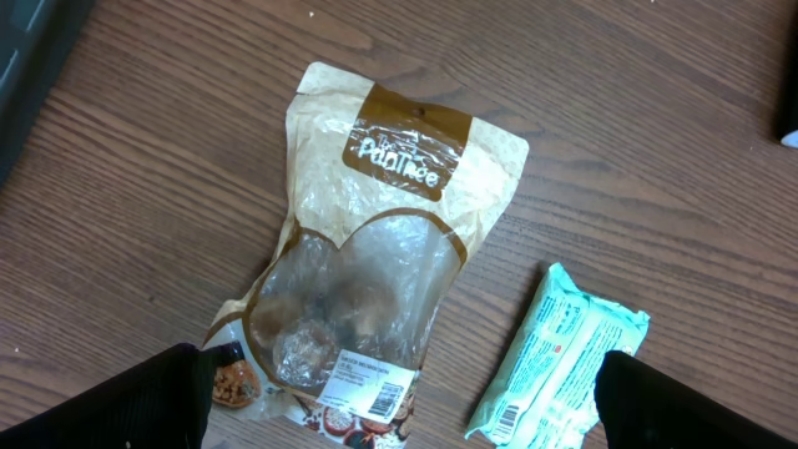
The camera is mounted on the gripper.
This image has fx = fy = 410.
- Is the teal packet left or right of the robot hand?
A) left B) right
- B
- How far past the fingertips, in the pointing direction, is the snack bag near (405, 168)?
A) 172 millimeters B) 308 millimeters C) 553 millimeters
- A
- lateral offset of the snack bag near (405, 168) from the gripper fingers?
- 4 millimeters right.
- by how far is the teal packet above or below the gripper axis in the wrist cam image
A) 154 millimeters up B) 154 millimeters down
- B
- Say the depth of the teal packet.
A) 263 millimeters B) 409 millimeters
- A
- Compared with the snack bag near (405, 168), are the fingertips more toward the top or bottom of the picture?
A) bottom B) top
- A
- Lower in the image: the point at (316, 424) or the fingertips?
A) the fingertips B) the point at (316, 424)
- B
